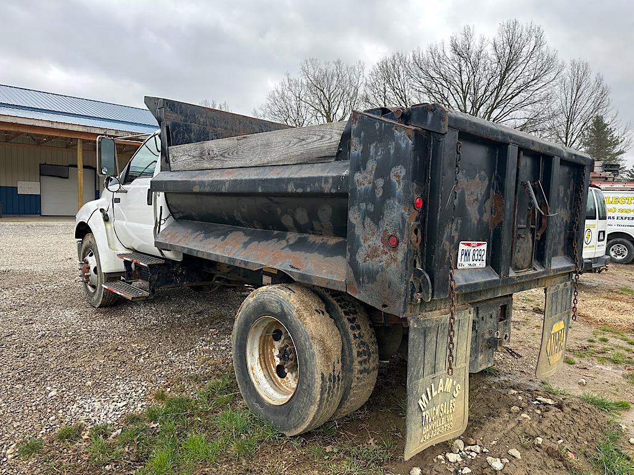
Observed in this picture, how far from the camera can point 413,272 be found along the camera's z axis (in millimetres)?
2202

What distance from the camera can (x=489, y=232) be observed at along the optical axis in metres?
2.63

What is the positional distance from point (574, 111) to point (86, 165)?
3370 centimetres

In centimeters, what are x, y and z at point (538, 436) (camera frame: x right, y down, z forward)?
(145, 130, 289)

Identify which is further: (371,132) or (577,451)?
(577,451)

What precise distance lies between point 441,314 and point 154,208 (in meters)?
3.19

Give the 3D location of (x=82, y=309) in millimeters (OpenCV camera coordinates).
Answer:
(-3002, 925, 5643)

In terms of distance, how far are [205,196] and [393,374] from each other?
7.32 feet

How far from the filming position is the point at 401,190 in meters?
2.16

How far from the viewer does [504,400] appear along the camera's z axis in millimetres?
3401

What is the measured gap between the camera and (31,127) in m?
16.5

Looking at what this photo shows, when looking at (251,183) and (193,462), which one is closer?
(193,462)

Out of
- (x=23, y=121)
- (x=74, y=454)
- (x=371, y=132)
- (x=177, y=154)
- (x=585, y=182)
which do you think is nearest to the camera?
(x=371, y=132)

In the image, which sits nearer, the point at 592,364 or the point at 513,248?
the point at 513,248

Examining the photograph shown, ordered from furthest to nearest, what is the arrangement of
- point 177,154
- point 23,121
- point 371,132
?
point 23,121 → point 177,154 → point 371,132

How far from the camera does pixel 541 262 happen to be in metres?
3.06

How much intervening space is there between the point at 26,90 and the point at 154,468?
29.6 metres

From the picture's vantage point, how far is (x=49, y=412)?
3167mm

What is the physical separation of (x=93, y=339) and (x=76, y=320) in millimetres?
763

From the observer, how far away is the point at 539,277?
303 centimetres

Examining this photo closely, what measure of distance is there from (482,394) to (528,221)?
1486mm

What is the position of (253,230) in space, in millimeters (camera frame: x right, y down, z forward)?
(-493, -55, 3402)

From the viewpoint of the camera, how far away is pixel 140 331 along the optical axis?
492cm
